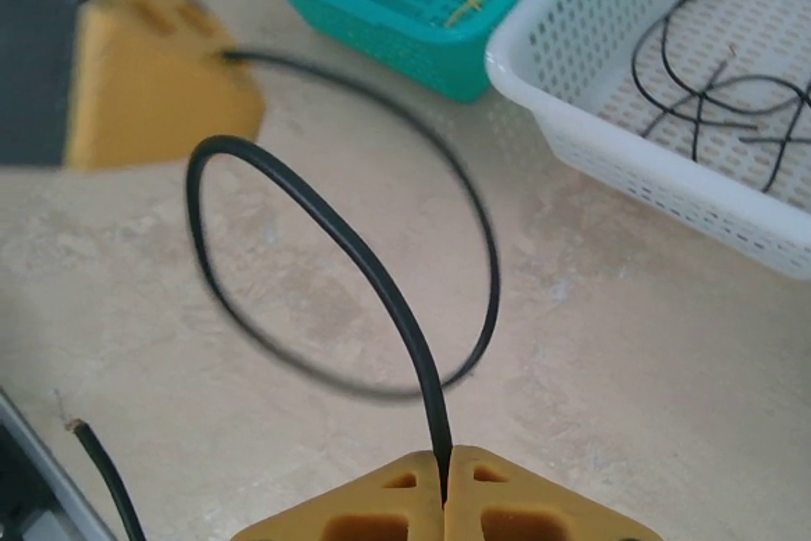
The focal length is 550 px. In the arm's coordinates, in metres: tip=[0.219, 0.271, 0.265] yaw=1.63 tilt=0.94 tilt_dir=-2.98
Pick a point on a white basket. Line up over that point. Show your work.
White basket: at (559, 55)
Spot straight below the gripper: (511, 528)
Gap right in the image: about 0.050 m
Gap up in the image: about 0.287 m
Image right, in the arm's axes = (cos(yaw), sin(yaw)) = (cos(1.63), sin(1.63)) = (-0.059, 0.998)
Image up, in the arm's axes = (-sin(yaw), cos(yaw)) = (-0.998, -0.059)
Move = gap right * image right + gap up * image up = 0.050 * (-0.059, 0.998) + 0.287 * (-0.998, -0.059) = (-0.289, 0.033) m
Goal = tip + move = (0.219, 0.271) + (-0.289, 0.033) = (-0.070, 0.304) m
Distance to move = sqrt((-0.289)^2 + 0.033^2) = 0.291 m
Already lined up (within 0.02 m)? 0.291 >= 0.02, so no
